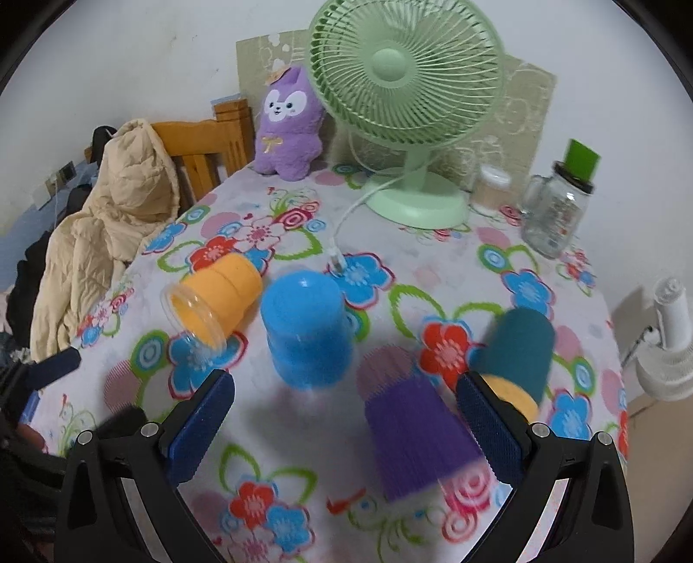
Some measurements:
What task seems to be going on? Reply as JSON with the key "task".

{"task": "picking up or arranging cups on a table"}

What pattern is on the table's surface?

Colourful flowers and leaves

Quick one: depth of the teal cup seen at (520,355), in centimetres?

15.7 cm.

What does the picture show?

A two-fingered gripper is held over a table with a floral cover, where several colourful cups lie near a green fan, a purple plush toy and a glass jar.

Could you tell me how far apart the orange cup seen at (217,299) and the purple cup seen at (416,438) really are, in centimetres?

16.3 cm.

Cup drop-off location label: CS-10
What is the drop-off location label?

The drop-off location label is CS-10.

